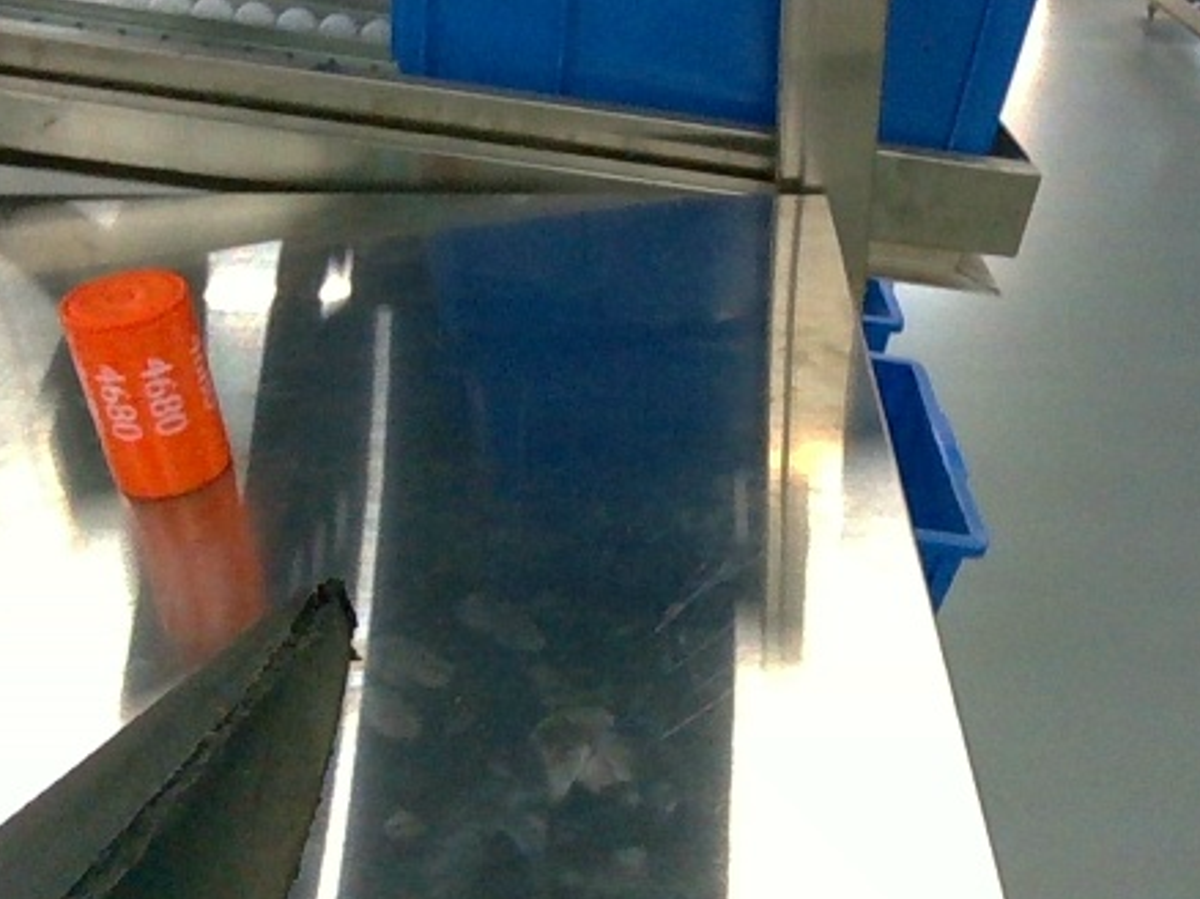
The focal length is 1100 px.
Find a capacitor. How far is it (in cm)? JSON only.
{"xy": [143, 385], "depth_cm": 42.0}
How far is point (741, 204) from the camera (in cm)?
74.1
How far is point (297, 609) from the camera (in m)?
0.095
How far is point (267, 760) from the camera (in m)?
0.086
